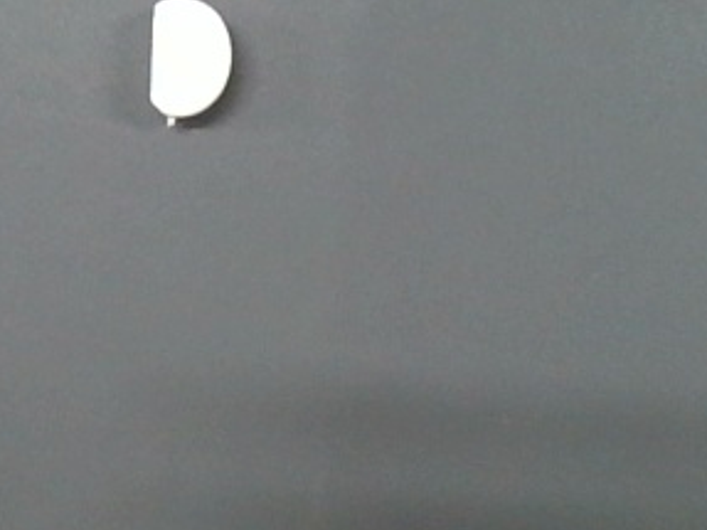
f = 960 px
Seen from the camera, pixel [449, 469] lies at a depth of 23.2 in.
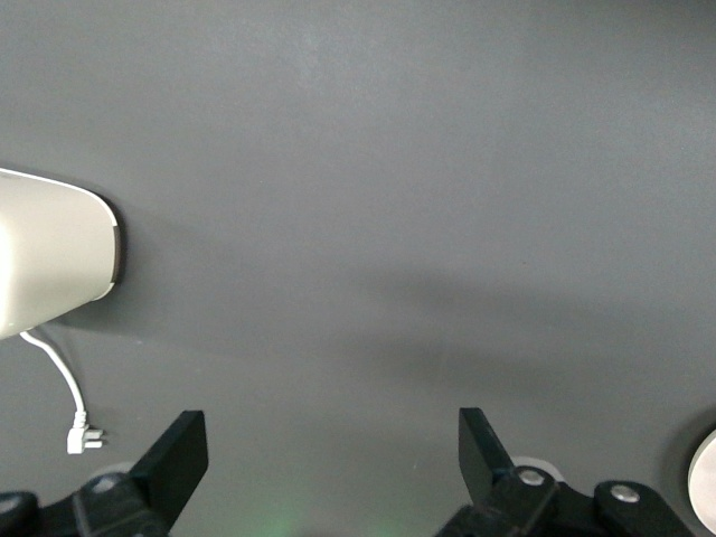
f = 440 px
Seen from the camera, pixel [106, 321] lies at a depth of 21.4 in.
